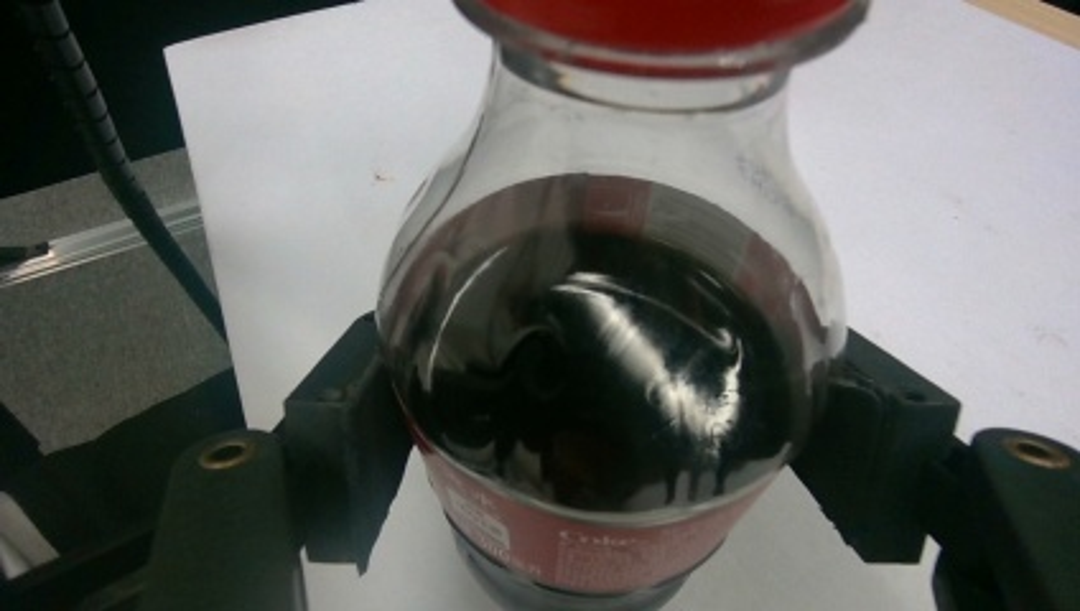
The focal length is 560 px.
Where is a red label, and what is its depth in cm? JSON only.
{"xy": [574, 553], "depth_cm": 7.6}
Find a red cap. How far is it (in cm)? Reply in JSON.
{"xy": [653, 26], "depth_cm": 4.6}
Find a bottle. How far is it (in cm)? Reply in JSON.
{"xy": [610, 311], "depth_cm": 6.7}
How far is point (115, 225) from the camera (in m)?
1.07
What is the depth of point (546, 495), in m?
0.07
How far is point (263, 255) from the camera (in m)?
0.24
